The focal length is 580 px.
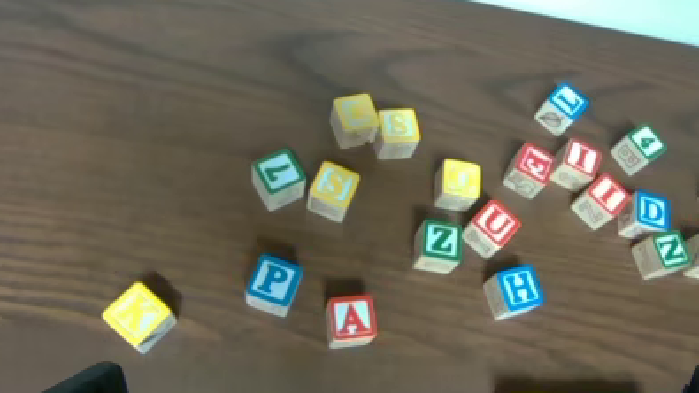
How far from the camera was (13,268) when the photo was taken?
407 mm

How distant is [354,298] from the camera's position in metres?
0.397

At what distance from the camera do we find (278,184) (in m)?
0.423

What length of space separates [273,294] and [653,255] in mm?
304

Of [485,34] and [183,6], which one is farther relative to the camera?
[485,34]

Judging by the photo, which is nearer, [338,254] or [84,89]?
[338,254]

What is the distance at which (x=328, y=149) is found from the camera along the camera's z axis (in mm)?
475

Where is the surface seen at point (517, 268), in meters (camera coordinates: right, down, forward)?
(0.126, 0.054, 0.421)

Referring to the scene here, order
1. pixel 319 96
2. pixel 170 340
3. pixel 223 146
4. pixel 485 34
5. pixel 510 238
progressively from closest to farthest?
pixel 170 340
pixel 510 238
pixel 223 146
pixel 319 96
pixel 485 34

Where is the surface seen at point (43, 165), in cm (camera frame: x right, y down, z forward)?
(-22.2, -2.3, 43.9)

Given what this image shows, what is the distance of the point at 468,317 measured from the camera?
1.418ft

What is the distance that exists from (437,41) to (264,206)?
0.232 metres

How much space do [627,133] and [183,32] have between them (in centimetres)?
41.4

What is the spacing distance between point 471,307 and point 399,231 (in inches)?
3.20

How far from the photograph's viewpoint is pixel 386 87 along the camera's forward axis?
508mm

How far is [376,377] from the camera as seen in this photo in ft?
1.334

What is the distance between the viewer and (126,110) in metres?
0.466

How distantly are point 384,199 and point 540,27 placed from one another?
10.19 inches

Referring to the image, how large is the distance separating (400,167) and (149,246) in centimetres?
20.2

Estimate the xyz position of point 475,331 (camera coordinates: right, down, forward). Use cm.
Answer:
(9.5, 10.2, 42.9)

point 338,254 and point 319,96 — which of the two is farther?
point 319,96

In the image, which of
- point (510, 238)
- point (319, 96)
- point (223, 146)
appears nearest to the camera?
point (510, 238)

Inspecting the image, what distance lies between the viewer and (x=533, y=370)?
42.2cm
